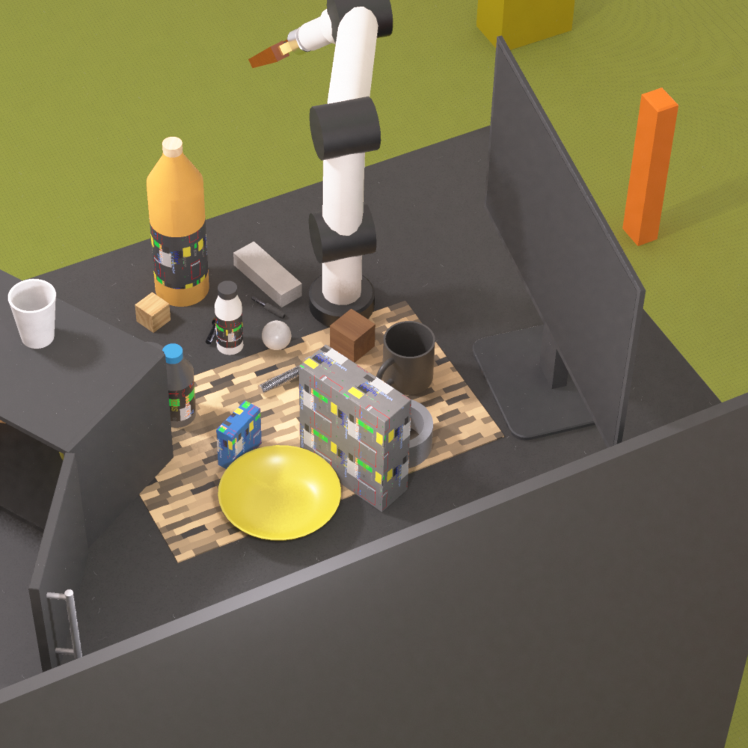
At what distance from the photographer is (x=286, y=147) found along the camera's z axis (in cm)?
503.9

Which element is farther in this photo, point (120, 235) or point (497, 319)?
point (120, 235)

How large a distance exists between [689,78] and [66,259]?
5.283ft

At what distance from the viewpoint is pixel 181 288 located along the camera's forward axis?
3.416 m

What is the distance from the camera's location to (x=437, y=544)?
2.884 m

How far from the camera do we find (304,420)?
3162 mm

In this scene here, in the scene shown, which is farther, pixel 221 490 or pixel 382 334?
pixel 382 334

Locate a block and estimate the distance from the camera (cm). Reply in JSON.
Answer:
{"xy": [352, 335], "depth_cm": 333.6}

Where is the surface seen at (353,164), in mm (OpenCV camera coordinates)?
(-31, -314, 3180)

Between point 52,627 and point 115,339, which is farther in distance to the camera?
point 115,339

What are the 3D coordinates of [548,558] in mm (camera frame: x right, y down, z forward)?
(250, 264, 3047)

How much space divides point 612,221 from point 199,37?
46.55 inches

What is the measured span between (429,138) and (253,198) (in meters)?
0.466

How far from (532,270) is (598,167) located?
1811 mm

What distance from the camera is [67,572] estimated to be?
9.682 ft

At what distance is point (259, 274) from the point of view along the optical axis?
346.0 cm

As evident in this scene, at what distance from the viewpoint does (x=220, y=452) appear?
10.469 ft

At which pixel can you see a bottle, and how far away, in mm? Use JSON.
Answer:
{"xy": [178, 227], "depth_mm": 3319}

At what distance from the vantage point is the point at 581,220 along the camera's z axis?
2.986 metres
